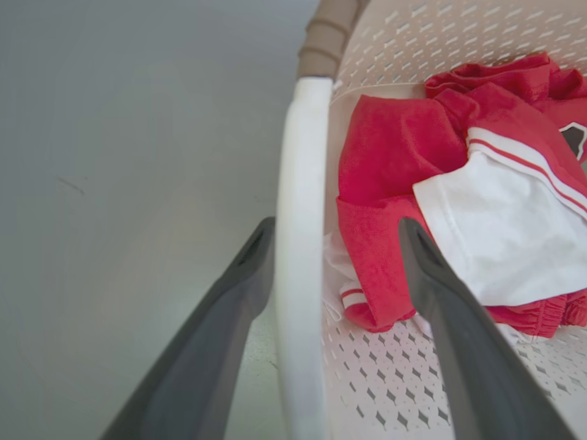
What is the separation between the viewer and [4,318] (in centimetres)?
20.8

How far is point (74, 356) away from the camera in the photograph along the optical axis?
0.22 meters

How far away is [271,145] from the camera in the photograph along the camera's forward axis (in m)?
0.21

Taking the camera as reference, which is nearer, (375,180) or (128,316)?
(375,180)

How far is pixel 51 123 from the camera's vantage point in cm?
18.7

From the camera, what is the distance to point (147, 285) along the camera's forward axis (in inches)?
8.58

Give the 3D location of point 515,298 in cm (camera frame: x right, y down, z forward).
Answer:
(13.5, 4.9, 16.8)

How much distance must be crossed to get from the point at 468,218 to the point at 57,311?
0.866 ft

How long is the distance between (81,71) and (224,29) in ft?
0.29

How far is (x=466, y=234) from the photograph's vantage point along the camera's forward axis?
5.80 inches

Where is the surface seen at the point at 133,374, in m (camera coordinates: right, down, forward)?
(-0.117, 0.114, 0.232)

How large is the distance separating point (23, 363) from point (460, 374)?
27.8 centimetres

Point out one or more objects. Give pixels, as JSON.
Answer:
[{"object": "handle", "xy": [323, 47]}]

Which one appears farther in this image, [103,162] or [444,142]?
[103,162]

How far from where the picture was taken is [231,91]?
0.20 metres

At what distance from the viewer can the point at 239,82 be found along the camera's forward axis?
196 mm

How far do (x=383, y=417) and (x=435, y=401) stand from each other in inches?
1.37
